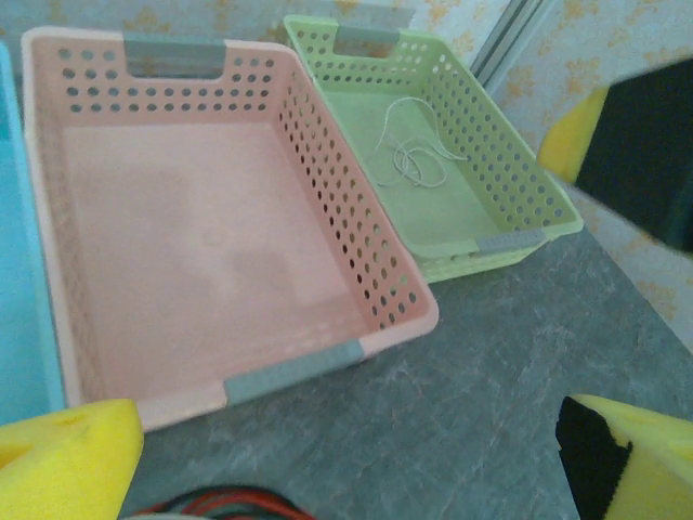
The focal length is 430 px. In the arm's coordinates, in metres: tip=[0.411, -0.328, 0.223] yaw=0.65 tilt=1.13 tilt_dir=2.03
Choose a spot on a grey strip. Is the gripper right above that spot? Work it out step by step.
Grey strip: at (251, 385)
Spot straight below the gripper: (226, 514)
Gap right in the image ≈ -0.005 m (measured parallel to the ground, though from here the point appears right of the landing spot)
Gap up in the image ≈ 0.049 m
Image right, in the arm's axes = (cos(yaw), sin(yaw)) = (cos(0.65), sin(0.65)) = (0.796, 0.605)
Image up, in the arm's axes = (-sin(yaw), cos(yaw)) = (-0.605, 0.796)
Move = gap right · image right + gap up · image up = -0.005 · (0.796, 0.605) + 0.049 · (-0.605, 0.796) = (-0.034, 0.036) m
New position = tip + move = (0.411, -0.328) + (-0.034, 0.036) = (0.377, -0.292) m
Length of the move = √((-0.034)² + 0.036²) = 0.050 m
Lined up (within 0.02 m)? 0.050 ≥ 0.02, so no
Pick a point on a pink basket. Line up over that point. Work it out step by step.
Pink basket: at (230, 264)
Spot straight below the gripper: (226, 514)
Gap right in the image ≈ -0.024 m
Gap up in the image ≈ 0.172 m
Image right, in the arm's axes = (cos(yaw), sin(yaw)) = (cos(0.65), sin(0.65)) = (0.796, 0.605)
Image up, in the arm's axes = (-sin(yaw), cos(yaw)) = (-0.605, 0.796)
Move = gap right · image right + gap up · image up = -0.024 · (0.796, 0.605) + 0.172 · (-0.605, 0.796) = (-0.123, 0.122) m
New position = tip + move = (0.411, -0.328) + (-0.123, 0.122) = (0.288, -0.206) m
Length of the move = √((-0.123)² + 0.122²) = 0.173 m
Lined up before the move (within 0.02 m)? 0.173 ≥ 0.02, so no
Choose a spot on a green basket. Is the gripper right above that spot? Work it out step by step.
Green basket: at (499, 206)
Spot straight below the gripper: (226, 514)
Gap right in the image ≈ 0.245 m
Gap up in the image ≈ 0.297 m
Image right, in the arm's axes = (cos(yaw), sin(yaw)) = (cos(0.65), sin(0.65)) = (0.796, 0.605)
Image up, in the arm's axes = (-sin(yaw), cos(yaw)) = (-0.605, 0.796)
Move = gap right · image right + gap up · image up = 0.245 · (0.796, 0.605) + 0.297 · (-0.605, 0.796) = (0.015, 0.385) m
New position = tip + move = (0.411, -0.328) + (0.015, 0.385) = (0.426, 0.057) m
Length of the move = √(0.015² + 0.385²) = 0.385 m
Lined up (within 0.02 m)? 0.385 ≥ 0.02, so no
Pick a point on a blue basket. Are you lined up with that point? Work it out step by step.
Blue basket: at (29, 367)
Spot straight below the gripper: (226, 514)
Gap right in the image ≈ -0.129 m
Gap up in the image ≈ 0.073 m
Image right, in the arm's axes = (cos(yaw), sin(yaw)) = (cos(0.65), sin(0.65)) = (0.796, 0.605)
Image up, in the arm's axes = (-sin(yaw), cos(yaw)) = (-0.605, 0.796)
Move = gap right · image right + gap up · image up = -0.129 · (0.796, 0.605) + 0.073 · (-0.605, 0.796) = (-0.147, -0.020) m
New position = tip + move = (0.411, -0.328) + (-0.147, -0.020) = (0.264, -0.348) m
Length of the move = √((-0.147)² + (-0.020)²) = 0.148 m
Lined up (within 0.02 m)? 0.148 ≥ 0.02, so no
